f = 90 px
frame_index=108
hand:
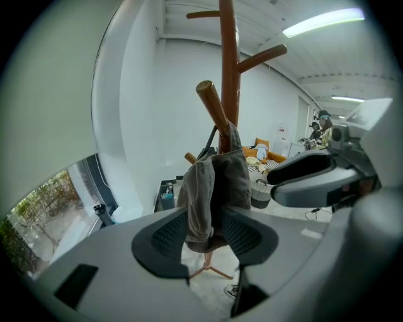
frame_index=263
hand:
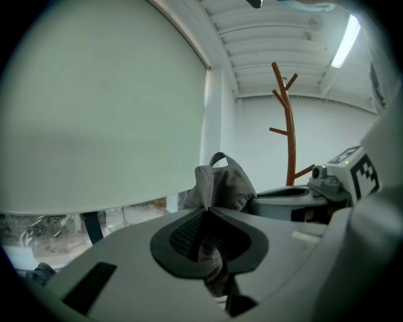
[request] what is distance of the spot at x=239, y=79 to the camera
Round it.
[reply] 5 ft
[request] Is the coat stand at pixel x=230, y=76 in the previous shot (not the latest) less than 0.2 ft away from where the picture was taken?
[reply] No
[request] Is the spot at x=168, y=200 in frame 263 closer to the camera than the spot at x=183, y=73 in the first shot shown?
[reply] Yes
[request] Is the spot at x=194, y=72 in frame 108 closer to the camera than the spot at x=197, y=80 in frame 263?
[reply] No
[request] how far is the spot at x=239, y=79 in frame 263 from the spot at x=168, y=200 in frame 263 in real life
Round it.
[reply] 8 ft
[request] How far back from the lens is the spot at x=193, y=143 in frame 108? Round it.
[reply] 6 ft
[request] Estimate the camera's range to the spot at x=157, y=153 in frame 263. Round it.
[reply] 2 ft
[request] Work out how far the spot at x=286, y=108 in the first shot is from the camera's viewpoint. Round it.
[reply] 6 ft
